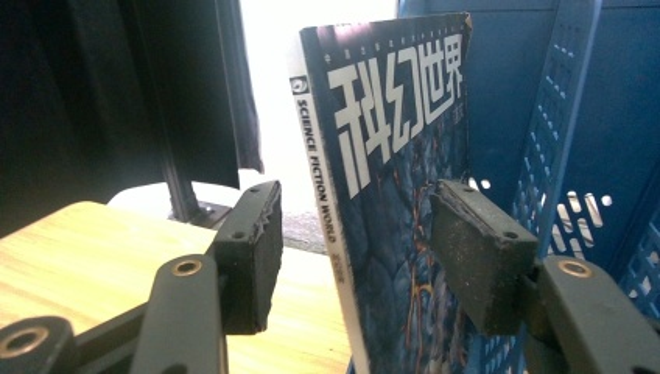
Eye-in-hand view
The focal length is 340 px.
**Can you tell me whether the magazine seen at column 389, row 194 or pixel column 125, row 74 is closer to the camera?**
The nearer one is the magazine seen at column 389, row 194.

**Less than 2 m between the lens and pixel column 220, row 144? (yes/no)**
yes

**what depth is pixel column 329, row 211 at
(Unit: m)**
I'd say 0.104 m.

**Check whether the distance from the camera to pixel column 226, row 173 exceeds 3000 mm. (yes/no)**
no

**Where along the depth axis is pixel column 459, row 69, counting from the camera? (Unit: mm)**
Roughly 225 mm.

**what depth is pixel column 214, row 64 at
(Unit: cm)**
It's 130.8 cm away.

